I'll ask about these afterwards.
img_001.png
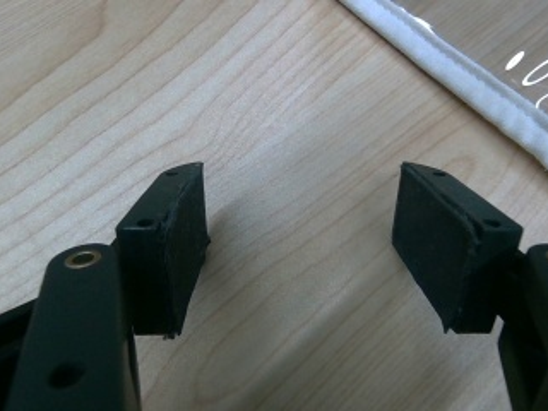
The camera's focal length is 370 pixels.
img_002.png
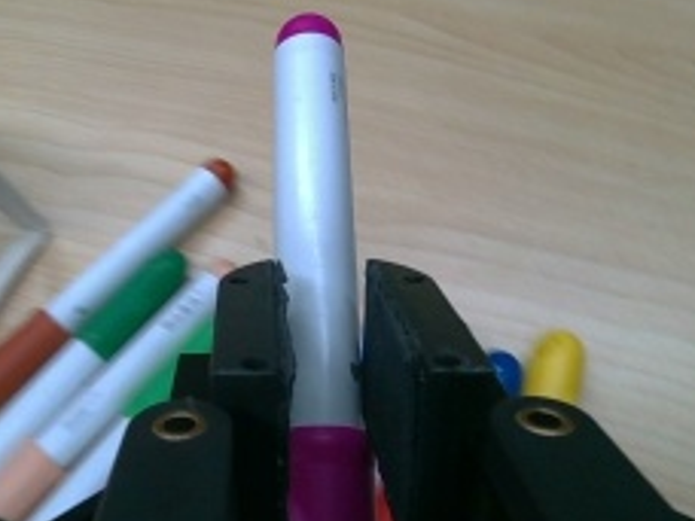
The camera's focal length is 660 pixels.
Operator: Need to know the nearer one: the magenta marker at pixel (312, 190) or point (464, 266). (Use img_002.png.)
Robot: The magenta marker at pixel (312, 190) is nearer the lens.
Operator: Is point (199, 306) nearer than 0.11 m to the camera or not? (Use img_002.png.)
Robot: no
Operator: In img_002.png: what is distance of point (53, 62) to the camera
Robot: Somewhere near 0.305 m.
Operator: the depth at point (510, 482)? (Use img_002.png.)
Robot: About 0.068 m.
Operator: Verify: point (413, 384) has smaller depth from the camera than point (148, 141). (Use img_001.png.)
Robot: yes
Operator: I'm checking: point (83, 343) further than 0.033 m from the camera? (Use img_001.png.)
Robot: yes
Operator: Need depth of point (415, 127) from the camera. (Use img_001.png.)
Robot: Roughly 0.117 m.
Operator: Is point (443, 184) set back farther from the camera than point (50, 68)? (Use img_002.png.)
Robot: no
